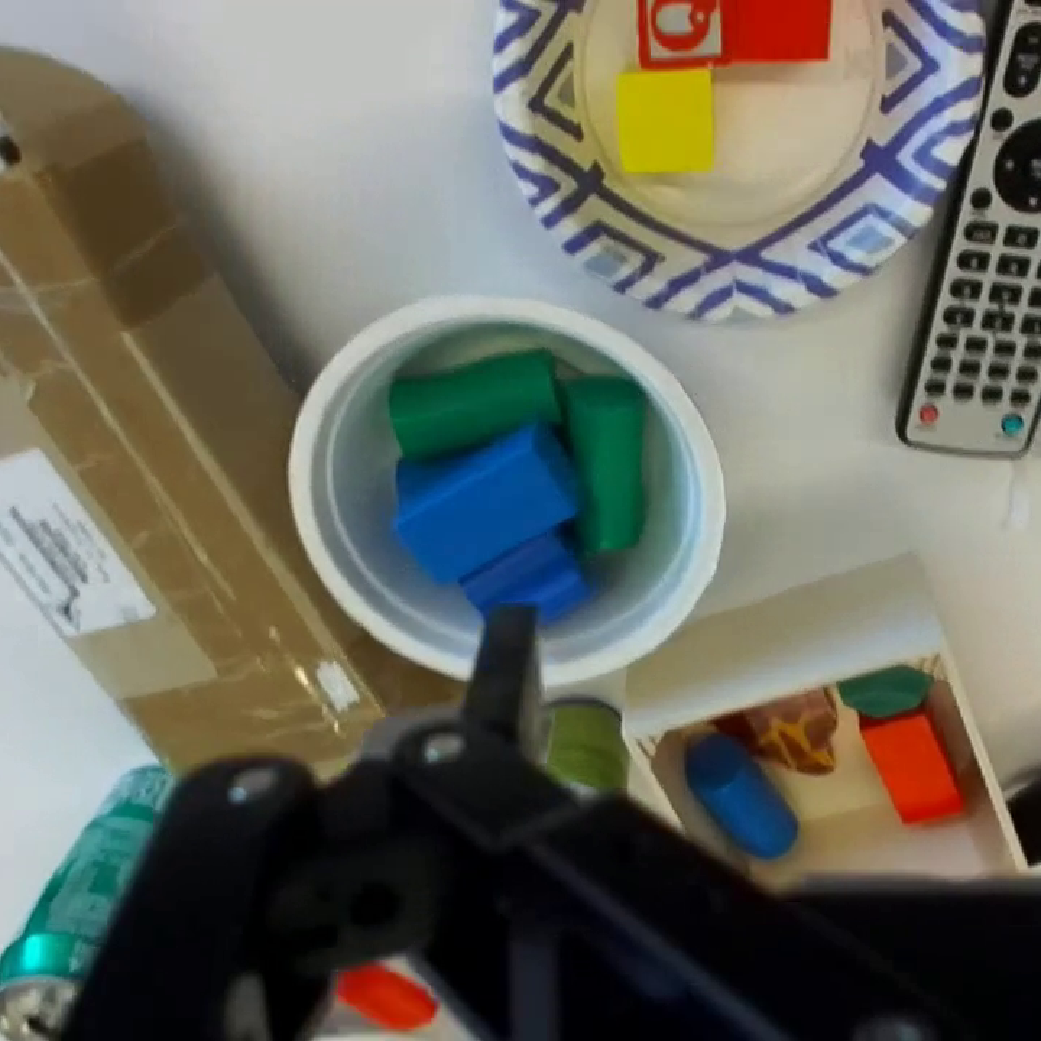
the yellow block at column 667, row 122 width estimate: 0.032 m
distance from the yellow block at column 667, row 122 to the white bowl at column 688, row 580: 0.152 m
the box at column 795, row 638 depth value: 0.411 m
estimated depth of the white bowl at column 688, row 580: 0.367 m
